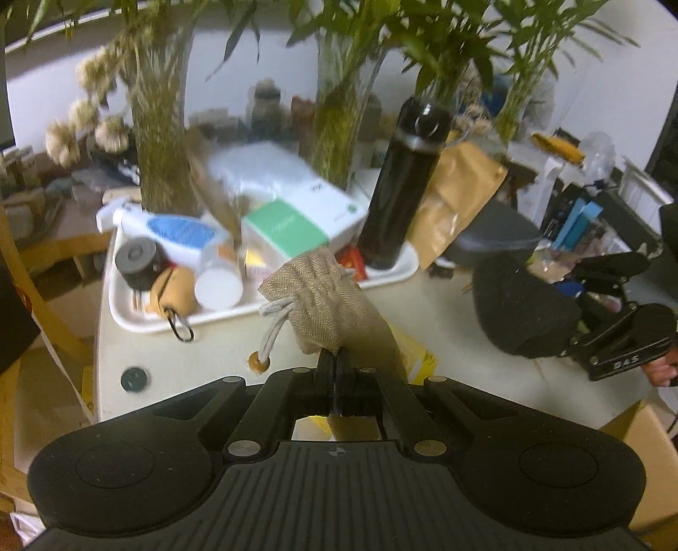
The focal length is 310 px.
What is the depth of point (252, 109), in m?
0.69
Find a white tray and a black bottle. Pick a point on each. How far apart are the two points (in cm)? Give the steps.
White tray: at (130, 318), depth ≈ 30.2 cm
Black bottle: at (424, 123), depth ≈ 30.3 cm
Difference in the image plane ≈ 39.6 cm
Depth difference = 30.3 - 30.2 = 0.1 cm
Distance = √(difference in the image plane² + depth difference²) = √(39.6² + 0.1²) = 39.6 cm
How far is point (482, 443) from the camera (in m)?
0.06
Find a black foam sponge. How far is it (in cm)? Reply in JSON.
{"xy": [526, 316], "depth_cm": 21.7}
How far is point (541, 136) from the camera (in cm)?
65.7
